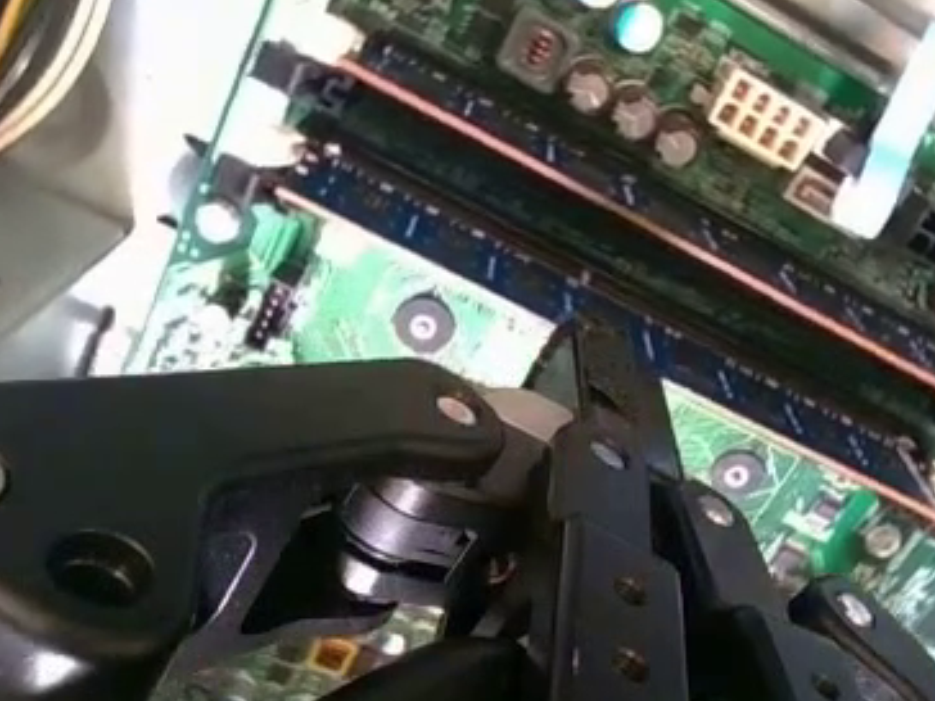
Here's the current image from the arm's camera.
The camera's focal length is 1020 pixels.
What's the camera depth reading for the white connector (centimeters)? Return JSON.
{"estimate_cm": 18.1}
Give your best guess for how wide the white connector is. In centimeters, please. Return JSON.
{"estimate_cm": 1.1}
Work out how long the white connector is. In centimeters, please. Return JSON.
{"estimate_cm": 2.0}
